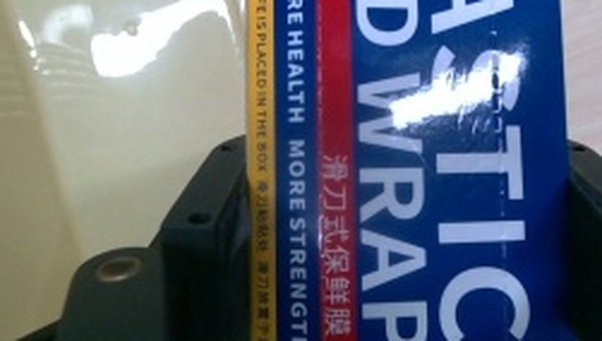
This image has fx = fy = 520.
Please report the distance between the lens and the box @ (x=413, y=140). [m]
=> ~0.08 meters.
Which is nearer to the camera, would you say: the spot at pixel (x=488, y=327) or the spot at pixel (x=214, y=114)?
=> The spot at pixel (x=488, y=327).
What's the 3D distance the spot at pixel (x=243, y=42) to the box @ (x=413, y=140)? [m]
=> ~0.28 meters.
how much further back is the spot at pixel (x=106, y=214) compared to the spot at pixel (x=533, y=210)
[m]
=> ~0.27 meters.
What's the camera depth reading for the spot at pixel (x=243, y=42)? [m]
=> ~0.35 meters.
